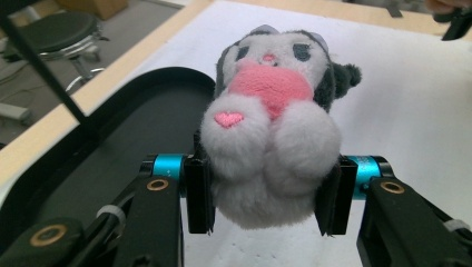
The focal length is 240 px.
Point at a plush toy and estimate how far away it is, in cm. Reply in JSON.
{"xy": [271, 136], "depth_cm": 7.2}
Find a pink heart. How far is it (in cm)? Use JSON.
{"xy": [226, 119], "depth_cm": 7.3}
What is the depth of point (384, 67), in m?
0.376
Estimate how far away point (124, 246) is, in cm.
4.8
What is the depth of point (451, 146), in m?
0.283
